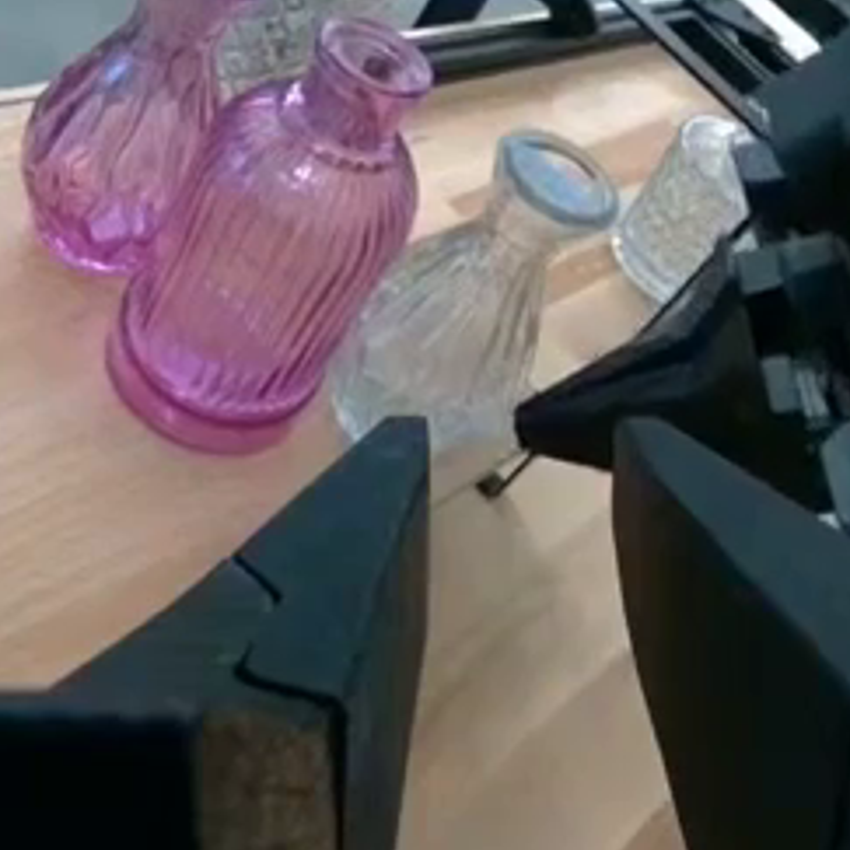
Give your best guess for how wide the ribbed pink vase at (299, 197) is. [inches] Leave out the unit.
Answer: 2.3
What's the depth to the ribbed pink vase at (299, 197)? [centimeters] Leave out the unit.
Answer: 28.9
